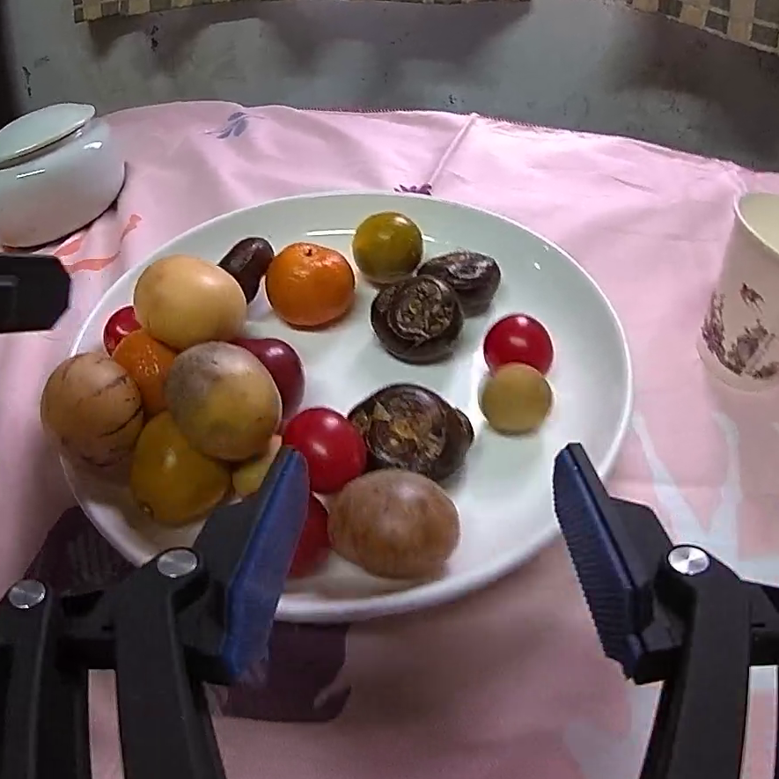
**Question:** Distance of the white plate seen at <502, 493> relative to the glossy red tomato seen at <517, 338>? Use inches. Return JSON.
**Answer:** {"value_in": 2.7}

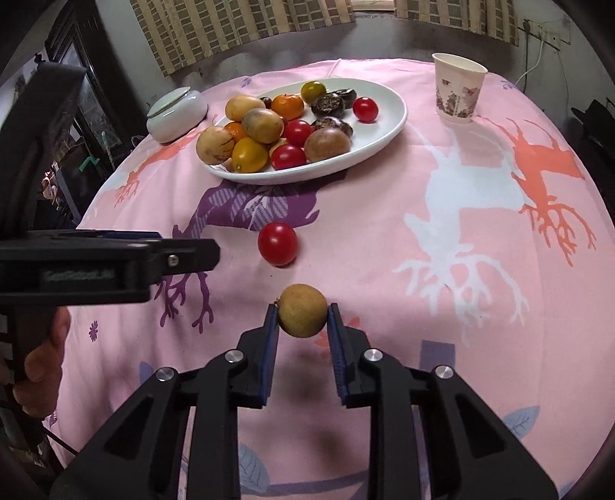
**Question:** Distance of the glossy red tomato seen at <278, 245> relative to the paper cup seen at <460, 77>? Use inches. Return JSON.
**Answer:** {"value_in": 10.8}

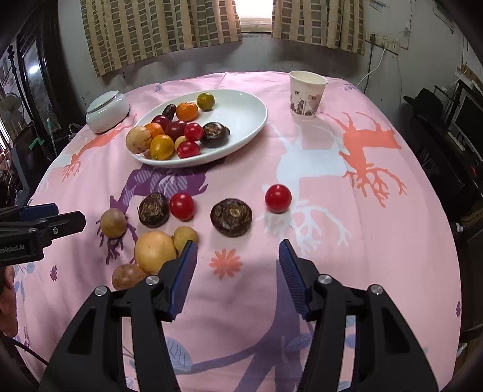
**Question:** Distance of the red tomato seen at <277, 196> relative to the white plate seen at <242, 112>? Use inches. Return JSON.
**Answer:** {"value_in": 8.7}

